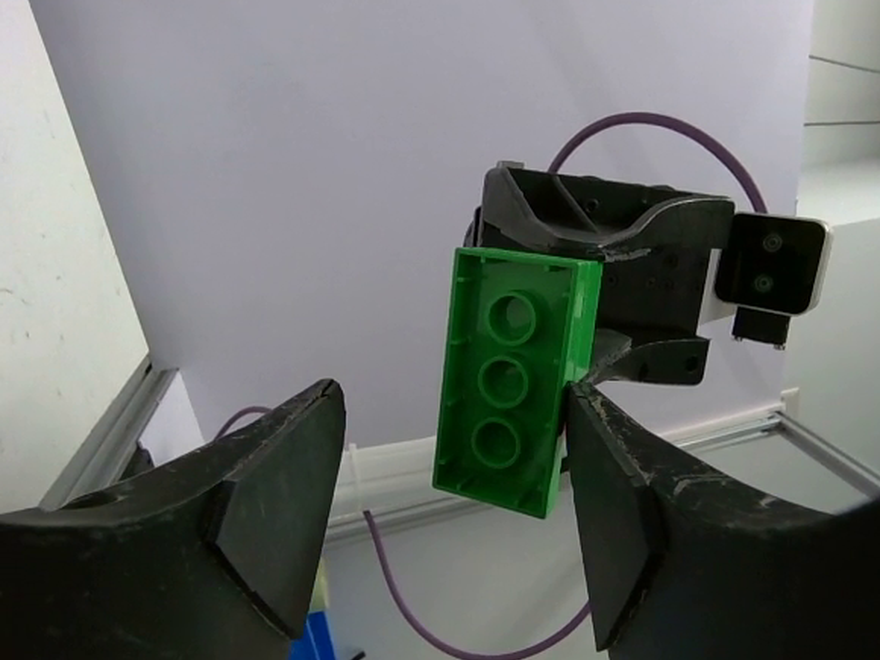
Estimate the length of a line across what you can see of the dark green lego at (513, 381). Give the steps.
True span ~ 6.4 cm
Endpoints: (498, 505), (529, 254)
Apparent span = sqrt((529 - 498)**2 + (505 - 254)**2) = 253 px
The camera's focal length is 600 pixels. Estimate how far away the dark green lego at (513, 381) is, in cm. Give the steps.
Distance from the camera = focal length * true span / apparent span = 600 * 6.4 / 253 = 15.2 cm
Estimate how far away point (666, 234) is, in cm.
21.7
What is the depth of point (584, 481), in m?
0.118
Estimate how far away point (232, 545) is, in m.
0.080
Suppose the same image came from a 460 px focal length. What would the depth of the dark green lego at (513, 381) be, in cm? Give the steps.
Distance from the camera = focal length * true span / apparent span = 460 * 6.4 / 253 = 11.6 cm
